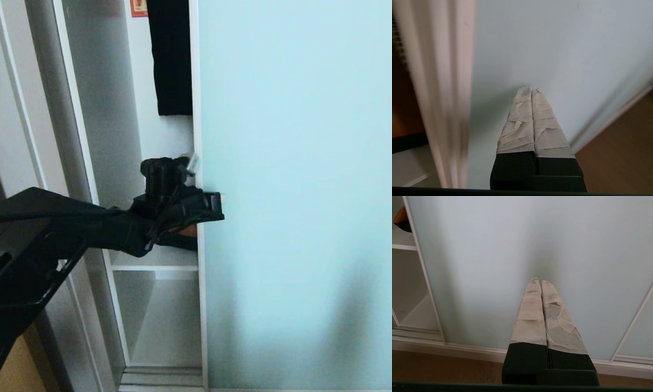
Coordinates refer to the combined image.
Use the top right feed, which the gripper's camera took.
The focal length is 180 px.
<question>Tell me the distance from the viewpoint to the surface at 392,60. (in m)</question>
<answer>0.34m.</answer>
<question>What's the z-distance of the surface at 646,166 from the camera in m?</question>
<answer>1.19m.</answer>
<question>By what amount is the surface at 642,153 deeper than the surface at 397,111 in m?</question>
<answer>1.00m.</answer>
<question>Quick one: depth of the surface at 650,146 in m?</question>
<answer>1.33m.</answer>
